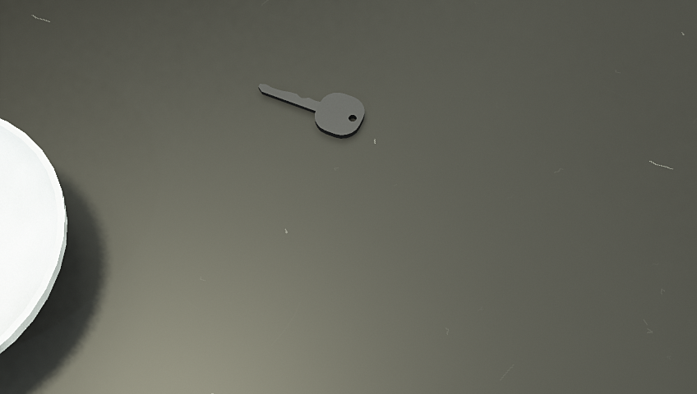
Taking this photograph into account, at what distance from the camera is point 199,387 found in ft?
1.20

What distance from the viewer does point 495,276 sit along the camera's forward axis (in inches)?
15.16

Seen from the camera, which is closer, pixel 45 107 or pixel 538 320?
pixel 538 320

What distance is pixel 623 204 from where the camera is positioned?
40.0 centimetres

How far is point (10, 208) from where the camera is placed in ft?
1.30

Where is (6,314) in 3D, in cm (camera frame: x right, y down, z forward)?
(-15.2, 5.2, 37.3)

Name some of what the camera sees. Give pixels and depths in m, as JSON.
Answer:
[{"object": "key", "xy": [325, 110], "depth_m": 0.422}]

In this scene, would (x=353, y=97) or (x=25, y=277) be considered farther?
(x=353, y=97)

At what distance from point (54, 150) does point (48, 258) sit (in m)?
0.07

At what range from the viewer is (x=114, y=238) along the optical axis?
1.301 feet

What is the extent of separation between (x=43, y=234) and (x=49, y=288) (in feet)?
0.14

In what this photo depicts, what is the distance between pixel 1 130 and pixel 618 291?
29.1 centimetres

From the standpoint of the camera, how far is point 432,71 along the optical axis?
0.44 meters

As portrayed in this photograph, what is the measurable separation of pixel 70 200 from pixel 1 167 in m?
0.04

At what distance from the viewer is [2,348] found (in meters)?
0.34

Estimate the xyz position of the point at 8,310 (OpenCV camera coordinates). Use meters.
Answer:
(-0.152, 0.051, 0.374)

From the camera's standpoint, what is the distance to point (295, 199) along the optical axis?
0.40m
